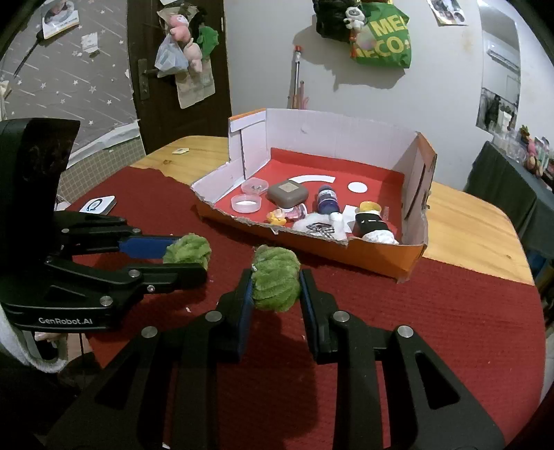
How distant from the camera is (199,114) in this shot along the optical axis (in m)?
1.333

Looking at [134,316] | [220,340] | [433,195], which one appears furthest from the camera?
[433,195]

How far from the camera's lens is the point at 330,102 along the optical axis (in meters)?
1.166

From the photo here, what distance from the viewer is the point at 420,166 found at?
9.27 inches

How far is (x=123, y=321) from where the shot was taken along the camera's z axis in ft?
0.532

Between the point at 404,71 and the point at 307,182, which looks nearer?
the point at 307,182

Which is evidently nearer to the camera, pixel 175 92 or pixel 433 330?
pixel 433 330

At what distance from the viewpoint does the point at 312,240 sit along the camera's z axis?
188 mm

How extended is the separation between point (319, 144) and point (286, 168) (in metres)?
0.076

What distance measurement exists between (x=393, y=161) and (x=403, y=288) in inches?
8.61

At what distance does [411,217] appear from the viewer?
0.781 feet

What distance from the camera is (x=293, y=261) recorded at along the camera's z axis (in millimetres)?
115

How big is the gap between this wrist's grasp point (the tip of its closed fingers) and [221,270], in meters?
0.108

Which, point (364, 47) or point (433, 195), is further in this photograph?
point (364, 47)

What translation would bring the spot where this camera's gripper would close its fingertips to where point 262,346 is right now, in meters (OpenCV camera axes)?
(-0.012, 0.066, 0.024)

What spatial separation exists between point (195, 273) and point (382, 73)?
1324mm

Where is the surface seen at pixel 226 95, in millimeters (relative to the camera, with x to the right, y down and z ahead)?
(-390, -1015, 1483)

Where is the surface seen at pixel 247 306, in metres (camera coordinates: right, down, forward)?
(-0.013, 0.038, 0.090)

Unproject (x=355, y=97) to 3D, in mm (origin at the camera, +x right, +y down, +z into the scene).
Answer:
(479, -741, 1067)

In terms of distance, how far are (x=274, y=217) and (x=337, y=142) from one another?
195 millimetres

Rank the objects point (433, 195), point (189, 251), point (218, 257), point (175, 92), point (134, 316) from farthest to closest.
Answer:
point (175, 92), point (433, 195), point (218, 257), point (134, 316), point (189, 251)

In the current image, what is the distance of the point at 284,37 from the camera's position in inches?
39.75

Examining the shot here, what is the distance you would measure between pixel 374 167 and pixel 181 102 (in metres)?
1.311

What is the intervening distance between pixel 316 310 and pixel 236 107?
1802 millimetres

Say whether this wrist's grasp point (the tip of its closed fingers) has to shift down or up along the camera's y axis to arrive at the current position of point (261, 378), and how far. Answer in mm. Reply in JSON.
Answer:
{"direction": "down", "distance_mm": 84}

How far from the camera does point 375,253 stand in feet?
0.563

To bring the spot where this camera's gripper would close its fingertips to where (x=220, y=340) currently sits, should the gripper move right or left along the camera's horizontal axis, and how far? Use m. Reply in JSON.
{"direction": "left", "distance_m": 0.022}
